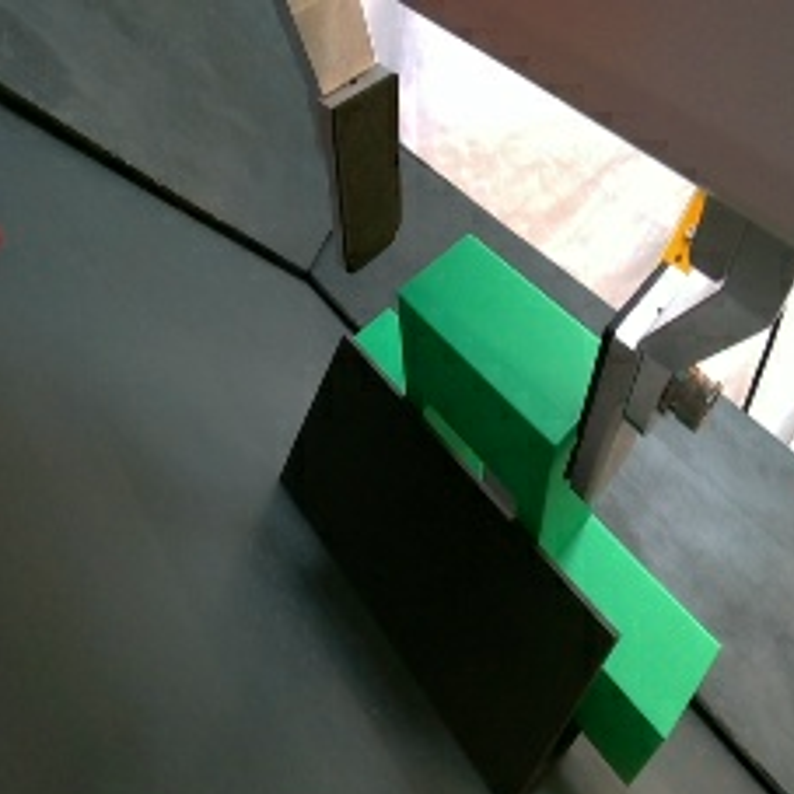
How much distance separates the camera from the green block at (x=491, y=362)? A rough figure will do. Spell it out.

fifteen centimetres

